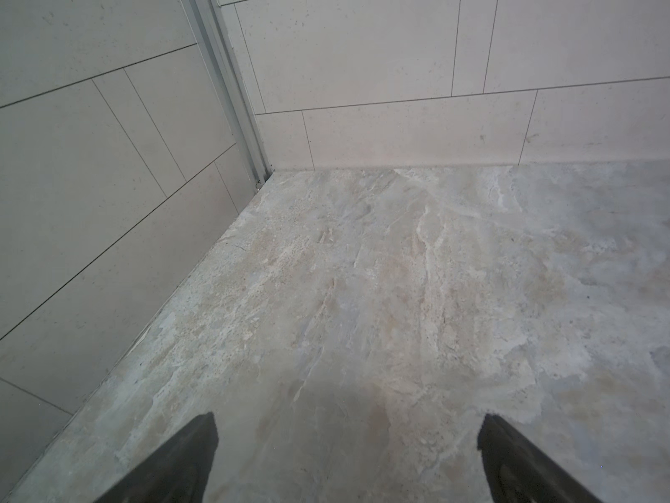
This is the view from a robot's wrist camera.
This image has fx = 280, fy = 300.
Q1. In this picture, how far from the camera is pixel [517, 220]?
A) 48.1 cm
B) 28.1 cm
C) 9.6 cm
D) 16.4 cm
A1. B)

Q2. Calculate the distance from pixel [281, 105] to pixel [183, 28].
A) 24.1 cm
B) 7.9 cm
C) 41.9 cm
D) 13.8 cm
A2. D)

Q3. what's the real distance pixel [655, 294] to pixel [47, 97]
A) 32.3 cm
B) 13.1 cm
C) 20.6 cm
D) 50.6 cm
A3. D)

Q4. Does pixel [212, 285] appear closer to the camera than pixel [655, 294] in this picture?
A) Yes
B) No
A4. B)

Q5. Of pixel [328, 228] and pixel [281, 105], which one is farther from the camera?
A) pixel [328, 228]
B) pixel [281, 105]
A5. B)

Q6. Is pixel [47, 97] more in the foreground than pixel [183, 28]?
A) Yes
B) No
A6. A)

